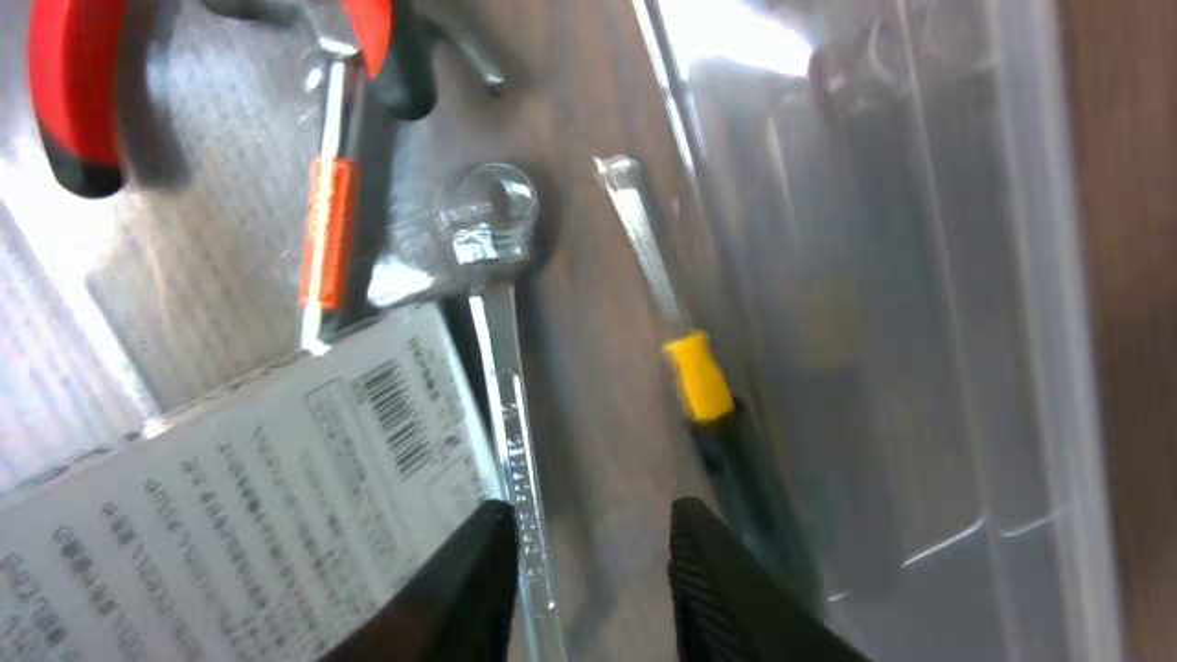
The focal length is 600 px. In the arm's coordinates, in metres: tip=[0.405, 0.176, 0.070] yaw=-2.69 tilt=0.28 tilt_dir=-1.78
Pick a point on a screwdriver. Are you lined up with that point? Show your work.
Screwdriver: at (738, 462)
Going straight down, the gripper lands at: (535, 390)
Error right in the image ~ 0.062 m
Error up in the image ~ -0.024 m
Image right, in the arm's axes = (cos(yaw), sin(yaw)) = (cos(-2.69), sin(-2.69)) = (-0.900, -0.436)
Image up, in the arm's axes = (-sin(yaw), cos(yaw)) = (0.436, -0.900)
Move = error right * image right + error up * image up = 0.062 * (-0.900, -0.436) + (-0.024) * (0.436, -0.900) = (-0.066, -0.005) m
Target = tip + move = (0.405, 0.176) + (-0.066, -0.005) = (0.339, 0.171) m
Distance to move = sqrt((-0.066)**2 + (-0.005)**2) = 0.066 m
Lined up (within 0.02 m)? 0.066 >= 0.02, so no
